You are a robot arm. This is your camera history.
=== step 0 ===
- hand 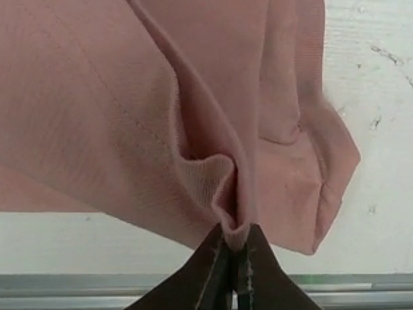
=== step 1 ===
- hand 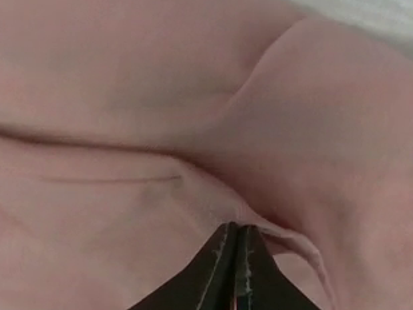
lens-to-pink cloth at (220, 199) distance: 17.7 cm
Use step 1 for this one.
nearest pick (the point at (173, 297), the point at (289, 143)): The point at (173, 297)
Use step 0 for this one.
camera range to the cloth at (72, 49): 19.6 cm
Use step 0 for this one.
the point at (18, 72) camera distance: 20.4 cm
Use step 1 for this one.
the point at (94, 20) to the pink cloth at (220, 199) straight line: 6.8 cm
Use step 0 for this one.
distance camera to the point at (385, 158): 27.6 cm
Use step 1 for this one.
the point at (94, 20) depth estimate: 16.1 cm
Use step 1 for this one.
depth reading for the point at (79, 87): 17.0 cm
